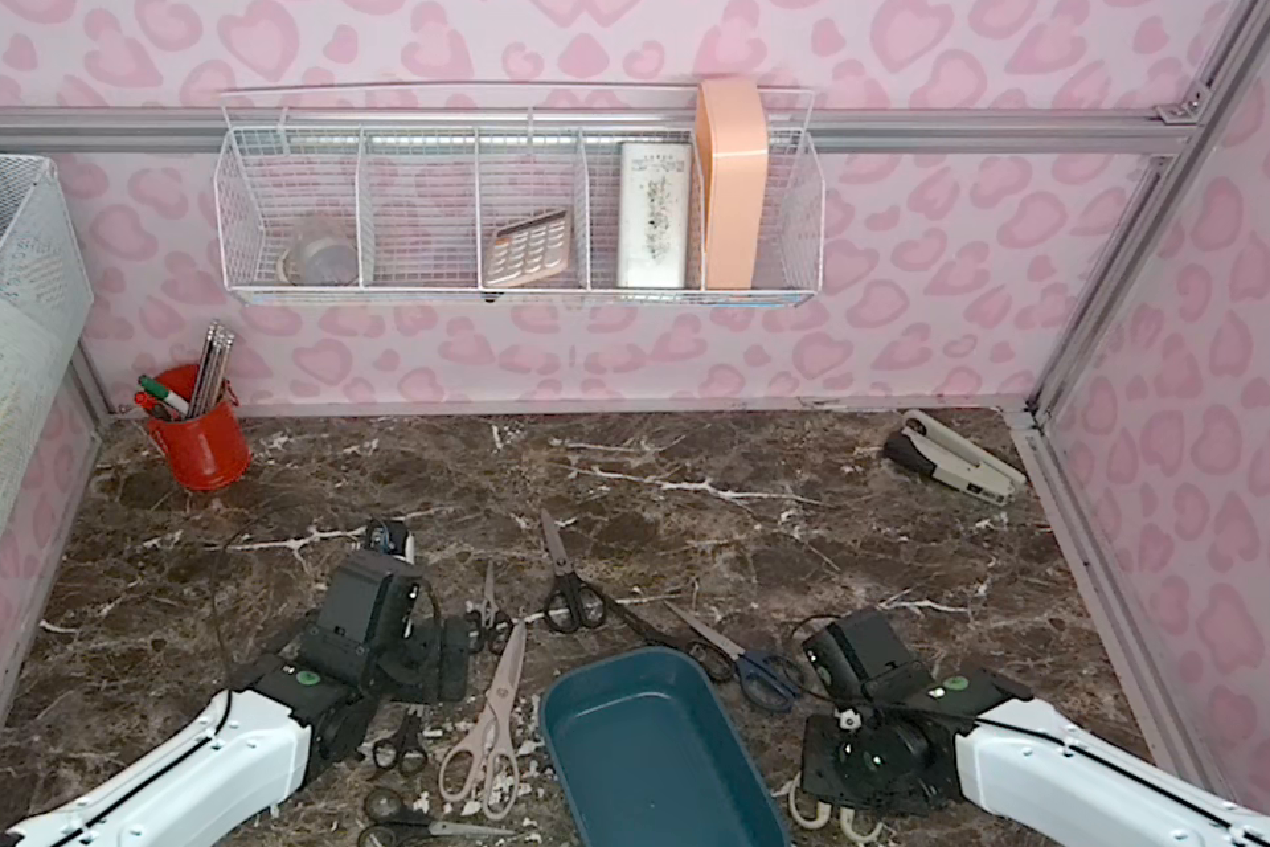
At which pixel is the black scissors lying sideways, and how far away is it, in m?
(379, 838), 0.891 m
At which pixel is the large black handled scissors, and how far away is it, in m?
(573, 604), 1.047 m
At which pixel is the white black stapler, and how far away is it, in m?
(953, 458), 1.150 m
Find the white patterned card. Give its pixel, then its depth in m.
(654, 183), 0.935 m
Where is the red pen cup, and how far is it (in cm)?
(208, 447), 113.4 cm
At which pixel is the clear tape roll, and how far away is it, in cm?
(314, 258), 94.7 cm
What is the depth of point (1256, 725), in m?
0.936
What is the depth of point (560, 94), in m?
0.970
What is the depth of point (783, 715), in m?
0.967
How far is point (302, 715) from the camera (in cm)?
61.0
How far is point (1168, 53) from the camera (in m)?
0.937
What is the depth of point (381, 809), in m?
0.915
